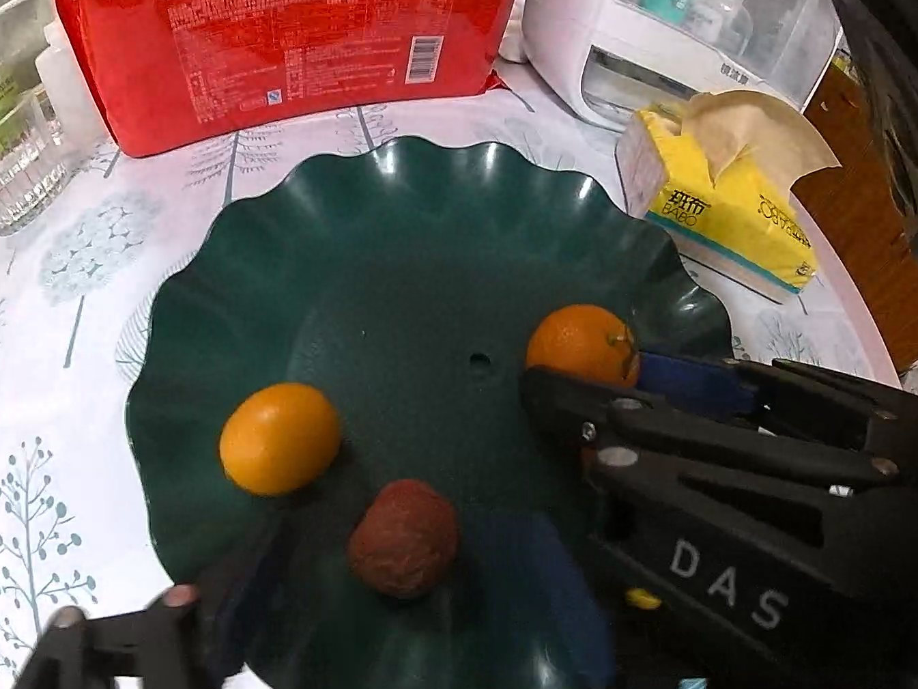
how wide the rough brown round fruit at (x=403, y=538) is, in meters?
To fit around the rough brown round fruit at (x=403, y=538), the fingers should spread 0.026 meters.

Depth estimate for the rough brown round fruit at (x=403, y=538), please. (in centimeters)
The rough brown round fruit at (x=403, y=538) is at a depth of 10.1 centimeters.

